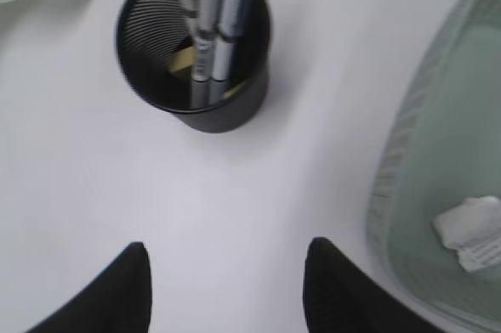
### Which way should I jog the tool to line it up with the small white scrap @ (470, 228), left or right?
right

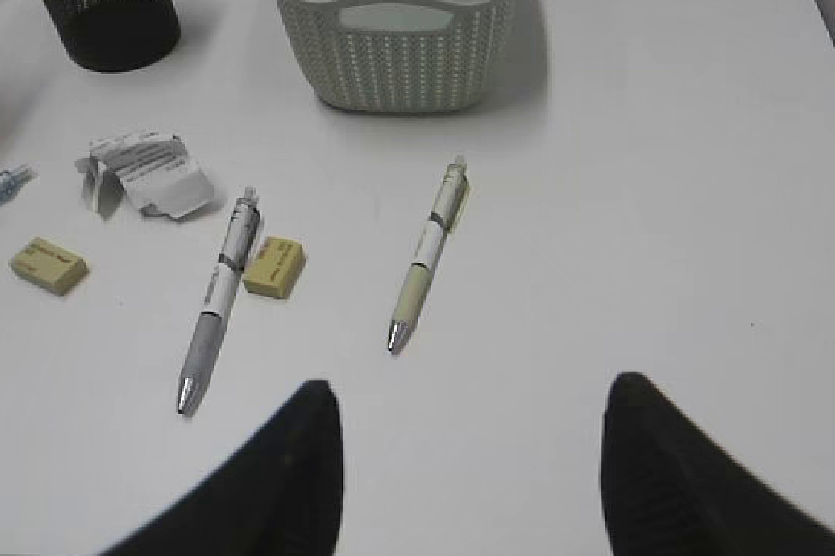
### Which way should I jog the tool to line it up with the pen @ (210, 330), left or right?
left

